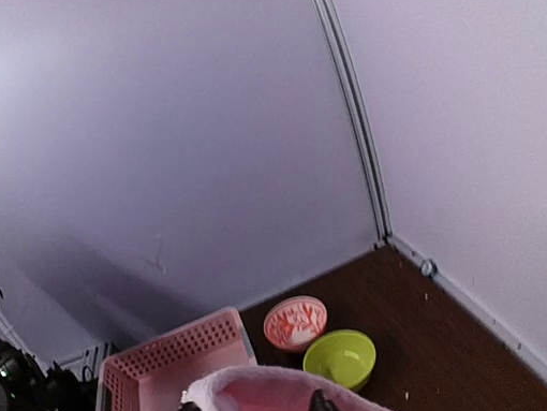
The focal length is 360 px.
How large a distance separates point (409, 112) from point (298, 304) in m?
0.40

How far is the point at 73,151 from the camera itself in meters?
0.63

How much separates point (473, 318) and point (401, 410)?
21.0cm

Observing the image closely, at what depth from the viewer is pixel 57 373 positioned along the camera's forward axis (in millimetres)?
525

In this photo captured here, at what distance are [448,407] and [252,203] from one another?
1.779 ft

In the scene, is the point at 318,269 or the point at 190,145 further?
the point at 318,269

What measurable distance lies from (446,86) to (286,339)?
503 mm

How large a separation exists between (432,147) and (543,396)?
1.412 ft

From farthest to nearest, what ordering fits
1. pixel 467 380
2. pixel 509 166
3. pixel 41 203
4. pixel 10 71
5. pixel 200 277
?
pixel 200 277 → pixel 41 203 → pixel 10 71 → pixel 467 380 → pixel 509 166

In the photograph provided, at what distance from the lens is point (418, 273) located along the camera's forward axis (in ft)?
2.26

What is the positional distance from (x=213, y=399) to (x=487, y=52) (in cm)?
46.6

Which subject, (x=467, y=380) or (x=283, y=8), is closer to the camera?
(x=467, y=380)

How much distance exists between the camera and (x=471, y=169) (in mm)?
491

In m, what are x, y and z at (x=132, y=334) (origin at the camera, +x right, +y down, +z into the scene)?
(-0.342, 0.313, 0.802)

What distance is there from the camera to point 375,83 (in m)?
0.66

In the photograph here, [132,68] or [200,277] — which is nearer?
[132,68]

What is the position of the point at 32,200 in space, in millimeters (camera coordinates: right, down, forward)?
(-492, -16, 632)

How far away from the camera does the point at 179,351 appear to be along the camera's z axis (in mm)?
661

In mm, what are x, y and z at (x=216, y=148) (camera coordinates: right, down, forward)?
(-113, -113, 710)

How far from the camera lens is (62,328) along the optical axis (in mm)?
745

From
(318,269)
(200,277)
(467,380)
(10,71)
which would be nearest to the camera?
(467,380)

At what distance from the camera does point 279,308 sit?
65.3 centimetres

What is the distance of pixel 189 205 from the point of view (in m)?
0.73
